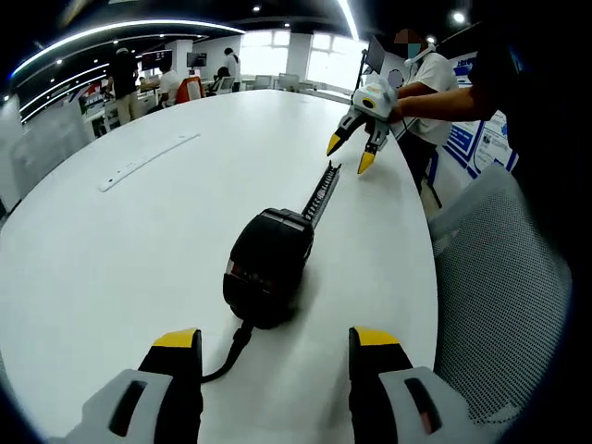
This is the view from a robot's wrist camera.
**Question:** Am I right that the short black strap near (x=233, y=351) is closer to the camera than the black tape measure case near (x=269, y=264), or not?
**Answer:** no

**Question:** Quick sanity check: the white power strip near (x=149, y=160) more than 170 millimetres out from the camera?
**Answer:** yes

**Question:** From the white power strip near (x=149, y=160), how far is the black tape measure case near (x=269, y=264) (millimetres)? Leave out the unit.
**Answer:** 408

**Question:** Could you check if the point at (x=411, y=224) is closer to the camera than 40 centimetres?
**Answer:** yes

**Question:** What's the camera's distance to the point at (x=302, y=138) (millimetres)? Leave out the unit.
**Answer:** 474

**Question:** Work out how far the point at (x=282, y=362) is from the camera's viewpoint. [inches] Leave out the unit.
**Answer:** 5.4

